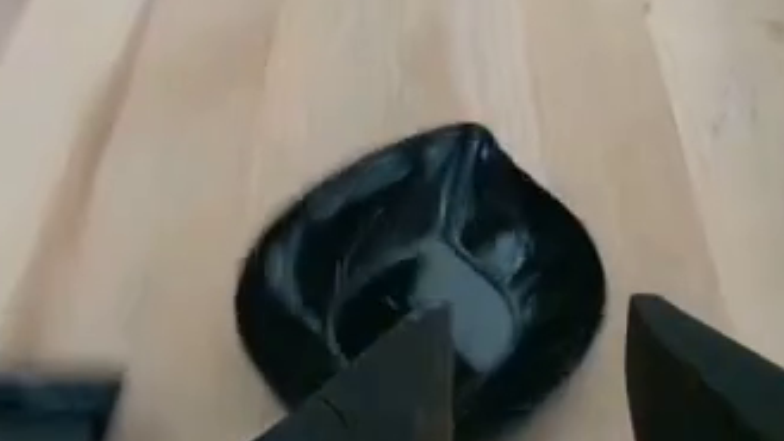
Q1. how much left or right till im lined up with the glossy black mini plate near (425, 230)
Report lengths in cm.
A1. left by 2

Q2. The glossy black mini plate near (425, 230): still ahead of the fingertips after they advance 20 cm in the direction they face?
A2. no

